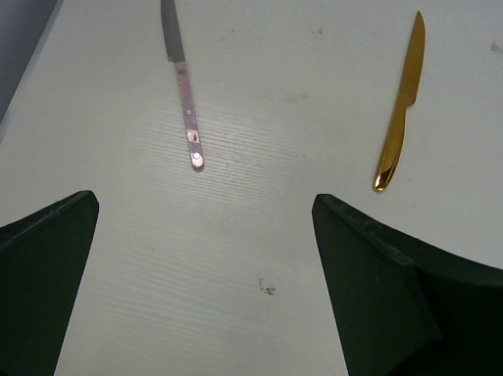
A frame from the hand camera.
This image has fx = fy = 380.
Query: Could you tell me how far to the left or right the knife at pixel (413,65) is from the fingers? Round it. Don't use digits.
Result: Right by twenty-one centimetres
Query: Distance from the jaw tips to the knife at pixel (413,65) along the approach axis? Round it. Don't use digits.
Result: Twenty-five centimetres
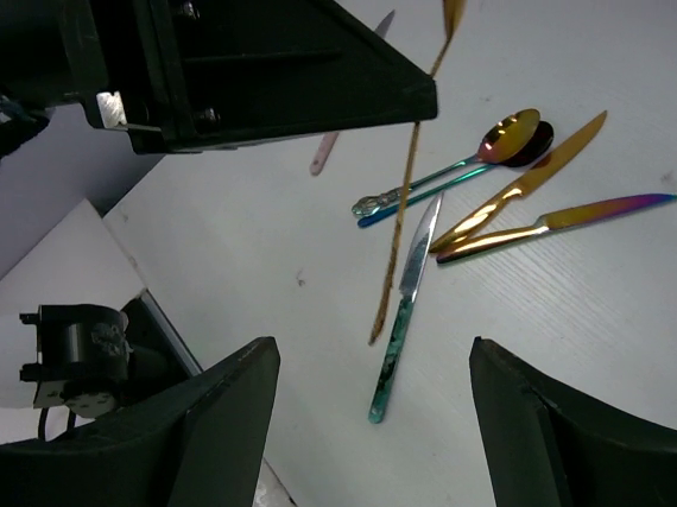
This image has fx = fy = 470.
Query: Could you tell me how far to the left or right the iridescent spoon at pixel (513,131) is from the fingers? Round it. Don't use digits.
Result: Right by thirteen centimetres
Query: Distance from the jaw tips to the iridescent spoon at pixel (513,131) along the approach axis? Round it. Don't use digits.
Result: Thirty-two centimetres
